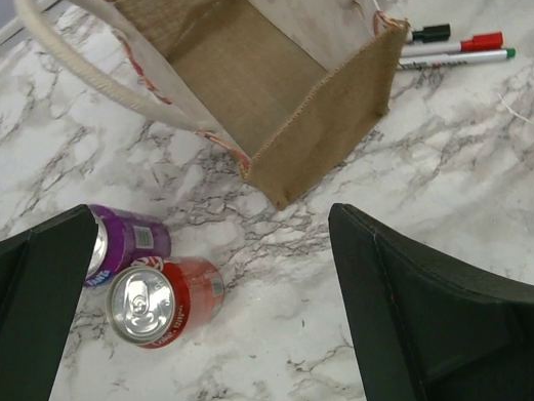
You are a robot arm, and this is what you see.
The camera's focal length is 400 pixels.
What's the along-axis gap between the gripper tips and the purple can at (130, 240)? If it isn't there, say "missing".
Close to 0.078 metres.
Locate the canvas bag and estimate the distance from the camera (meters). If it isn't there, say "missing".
(253, 65), 0.421 metres
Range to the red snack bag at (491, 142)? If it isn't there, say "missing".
missing
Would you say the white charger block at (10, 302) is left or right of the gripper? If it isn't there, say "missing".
missing
